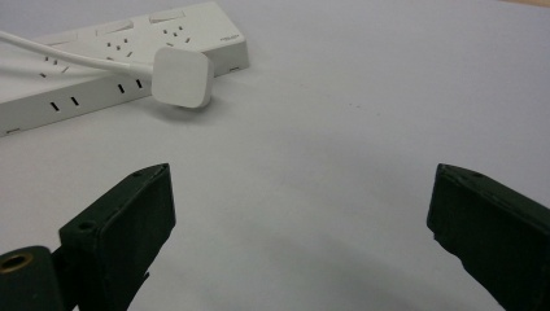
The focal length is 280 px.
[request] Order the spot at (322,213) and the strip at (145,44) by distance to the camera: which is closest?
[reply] The spot at (322,213)
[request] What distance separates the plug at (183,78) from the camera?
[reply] Roughly 18.2 cm
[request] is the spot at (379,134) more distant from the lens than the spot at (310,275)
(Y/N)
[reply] Y
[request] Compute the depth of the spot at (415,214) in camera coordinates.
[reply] Roughly 14.3 cm
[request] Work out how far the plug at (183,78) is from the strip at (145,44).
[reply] Roughly 6.3 cm
